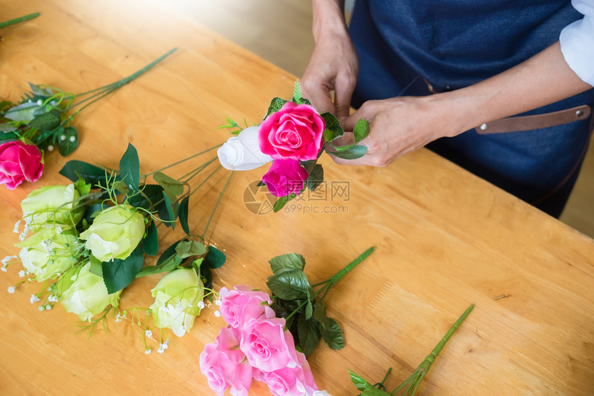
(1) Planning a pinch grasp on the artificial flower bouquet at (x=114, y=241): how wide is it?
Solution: 23.4 cm.
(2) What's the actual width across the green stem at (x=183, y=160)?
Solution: 0.3 cm.
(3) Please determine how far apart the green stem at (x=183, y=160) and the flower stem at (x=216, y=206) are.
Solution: 8.3 cm.
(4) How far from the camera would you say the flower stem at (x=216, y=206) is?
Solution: 68.0 cm.
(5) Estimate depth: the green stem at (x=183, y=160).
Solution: 70.5 cm.
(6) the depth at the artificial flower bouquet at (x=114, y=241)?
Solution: 55.2 cm.
